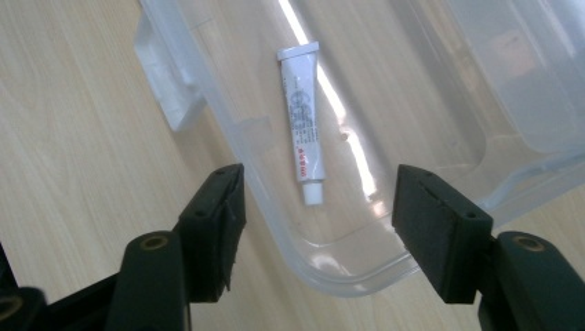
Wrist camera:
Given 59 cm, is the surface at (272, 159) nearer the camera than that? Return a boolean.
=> True
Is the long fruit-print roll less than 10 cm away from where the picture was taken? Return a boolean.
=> Long fruit-print roll not found
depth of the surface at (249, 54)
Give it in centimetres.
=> 25.4 cm
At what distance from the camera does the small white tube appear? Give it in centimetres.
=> 23.1 cm
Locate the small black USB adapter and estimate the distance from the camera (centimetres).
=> No small black USB adapter in view
